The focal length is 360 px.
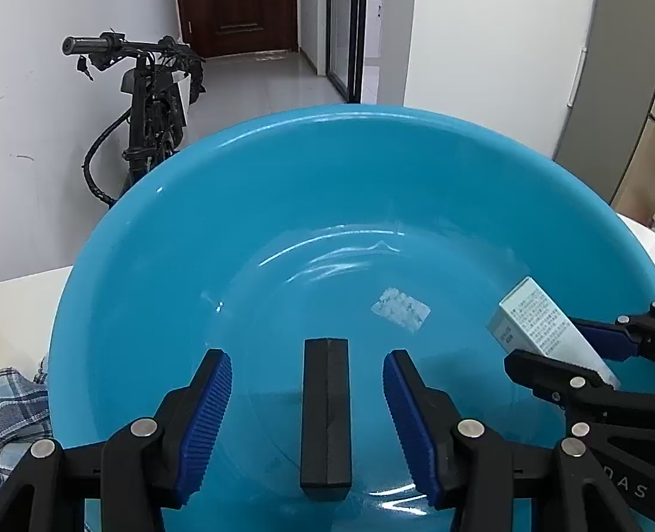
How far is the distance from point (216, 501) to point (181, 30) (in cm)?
397.6

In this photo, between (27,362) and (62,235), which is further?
(62,235)

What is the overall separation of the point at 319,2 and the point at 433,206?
294.3 centimetres

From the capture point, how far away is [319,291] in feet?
0.874

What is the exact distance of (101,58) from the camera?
0.515 meters

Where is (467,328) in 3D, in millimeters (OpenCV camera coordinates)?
(102, 45, 247)

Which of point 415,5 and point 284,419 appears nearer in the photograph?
point 284,419

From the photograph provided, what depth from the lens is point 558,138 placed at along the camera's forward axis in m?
1.541

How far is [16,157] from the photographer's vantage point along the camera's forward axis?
66.6 centimetres

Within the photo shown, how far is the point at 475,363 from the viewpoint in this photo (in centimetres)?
23.0

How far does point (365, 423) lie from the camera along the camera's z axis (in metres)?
0.203

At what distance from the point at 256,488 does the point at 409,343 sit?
13.7cm

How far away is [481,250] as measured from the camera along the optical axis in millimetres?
273

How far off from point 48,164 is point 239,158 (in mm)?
1023

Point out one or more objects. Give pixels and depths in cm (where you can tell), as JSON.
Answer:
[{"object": "bicycle", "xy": [149, 101]}, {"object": "carton", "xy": [538, 326], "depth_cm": 15.3}, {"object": "blue basin", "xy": [167, 242], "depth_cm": 19.8}, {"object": "whitish sticker", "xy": [402, 307], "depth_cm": 25.9}]

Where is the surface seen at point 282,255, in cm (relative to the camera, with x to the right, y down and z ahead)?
(-3.4, -0.8, 27.0)

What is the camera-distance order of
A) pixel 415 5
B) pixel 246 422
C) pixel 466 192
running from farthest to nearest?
pixel 415 5 > pixel 466 192 > pixel 246 422

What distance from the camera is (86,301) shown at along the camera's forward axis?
141 millimetres
